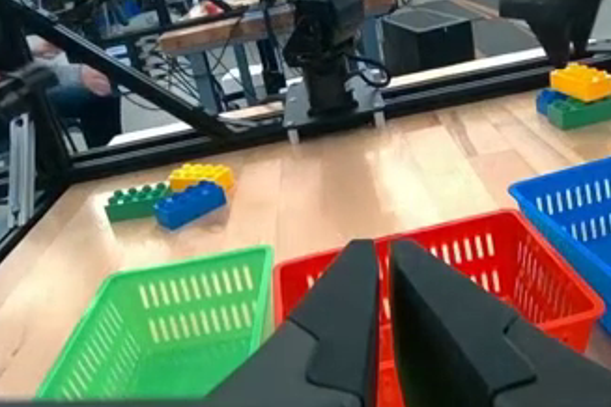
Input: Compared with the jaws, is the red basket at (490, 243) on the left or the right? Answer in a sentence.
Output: To line up with the red basket at (490, 243), the gripper must shift right.
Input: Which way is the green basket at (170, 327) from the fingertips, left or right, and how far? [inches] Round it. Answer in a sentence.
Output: Measured left/right from the fingertips, the green basket at (170, 327) sits 5 in left.
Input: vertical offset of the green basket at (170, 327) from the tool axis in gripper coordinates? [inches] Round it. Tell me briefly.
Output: You'd move 7 in down.
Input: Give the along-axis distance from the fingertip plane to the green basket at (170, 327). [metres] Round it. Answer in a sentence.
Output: The fingertips would come level with the green basket at (170, 327) after a forward move of 0.24 m.
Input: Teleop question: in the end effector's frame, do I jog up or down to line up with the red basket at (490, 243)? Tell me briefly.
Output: Go down.
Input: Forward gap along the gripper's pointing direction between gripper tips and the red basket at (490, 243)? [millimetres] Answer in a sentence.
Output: The forward distance from the fingertips along the approach axis to the red basket at (490, 243) is 236 mm.
